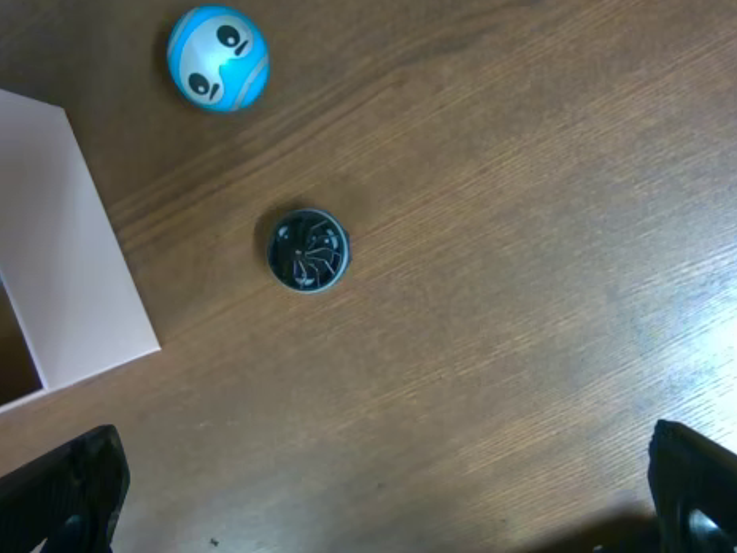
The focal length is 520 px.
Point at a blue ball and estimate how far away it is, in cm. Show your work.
Pixel: (216, 51)
Endpoints: (167, 58), (267, 58)
Span in pixels = 267 - 167 = 100 px
Actual span ≈ 5.7 cm
Distance from the camera = focal length · actual span / span in pixels = 520 · 5.7 / 100 = 29.6 cm
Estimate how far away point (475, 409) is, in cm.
33.5
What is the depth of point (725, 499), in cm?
7.3
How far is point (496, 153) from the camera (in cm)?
32.1
